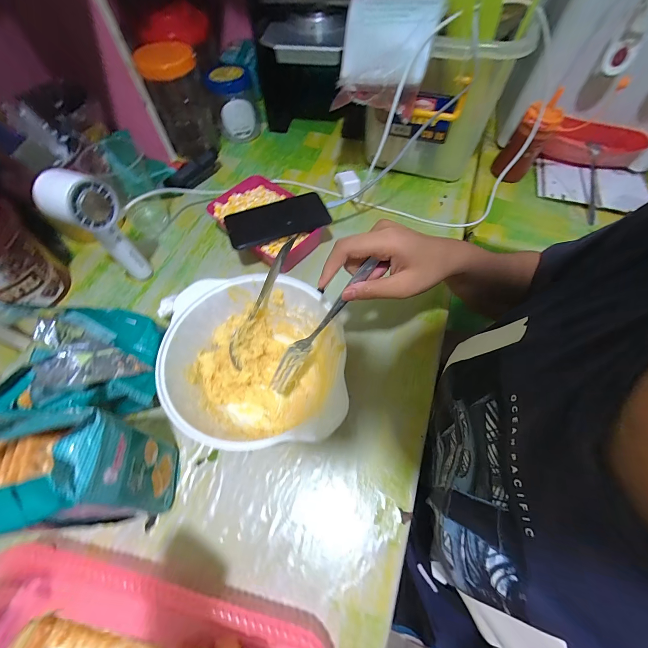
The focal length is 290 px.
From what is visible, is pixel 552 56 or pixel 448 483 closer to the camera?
pixel 448 483

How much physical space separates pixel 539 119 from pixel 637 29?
17.2 centimetres

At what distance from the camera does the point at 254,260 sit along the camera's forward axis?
46.5 cm

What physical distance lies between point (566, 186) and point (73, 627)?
2.841 feet

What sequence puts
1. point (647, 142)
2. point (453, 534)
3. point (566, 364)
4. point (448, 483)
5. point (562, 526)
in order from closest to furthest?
1. point (562, 526)
2. point (566, 364)
3. point (453, 534)
4. point (448, 483)
5. point (647, 142)

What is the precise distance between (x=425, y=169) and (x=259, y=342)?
473 mm

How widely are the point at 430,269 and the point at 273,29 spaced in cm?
61.4

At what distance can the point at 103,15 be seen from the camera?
16.05 inches

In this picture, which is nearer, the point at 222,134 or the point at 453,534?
the point at 453,534

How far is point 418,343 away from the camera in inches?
15.18

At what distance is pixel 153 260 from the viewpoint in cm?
46.5

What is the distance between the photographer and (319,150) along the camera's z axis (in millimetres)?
599

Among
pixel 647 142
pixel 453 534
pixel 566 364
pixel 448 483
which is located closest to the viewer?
pixel 566 364

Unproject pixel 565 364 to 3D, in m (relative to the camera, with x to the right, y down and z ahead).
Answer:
(0.151, 0.025, 0.180)

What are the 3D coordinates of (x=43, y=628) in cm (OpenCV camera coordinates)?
(-12.7, 13.8, 13.0)

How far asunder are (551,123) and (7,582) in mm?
930

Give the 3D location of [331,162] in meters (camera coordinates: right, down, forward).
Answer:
(0.016, -0.328, 0.583)

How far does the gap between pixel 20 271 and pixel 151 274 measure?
147mm

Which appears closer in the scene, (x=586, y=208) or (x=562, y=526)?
(x=562, y=526)

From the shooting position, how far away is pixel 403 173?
55.5 centimetres

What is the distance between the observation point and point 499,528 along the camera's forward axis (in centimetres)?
19.3

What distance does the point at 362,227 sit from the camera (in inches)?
19.96

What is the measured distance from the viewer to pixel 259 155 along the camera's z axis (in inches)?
24.44
